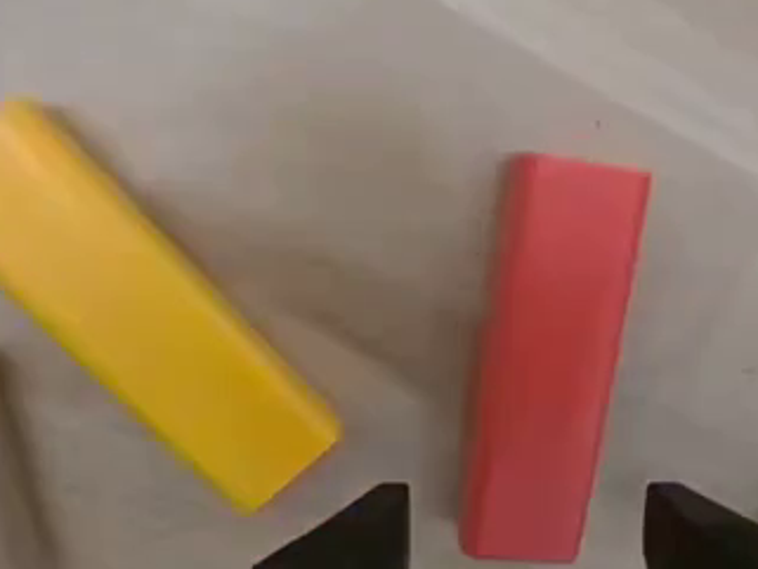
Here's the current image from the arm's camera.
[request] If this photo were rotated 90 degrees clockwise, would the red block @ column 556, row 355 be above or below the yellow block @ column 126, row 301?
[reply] below
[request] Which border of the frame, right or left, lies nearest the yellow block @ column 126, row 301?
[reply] left
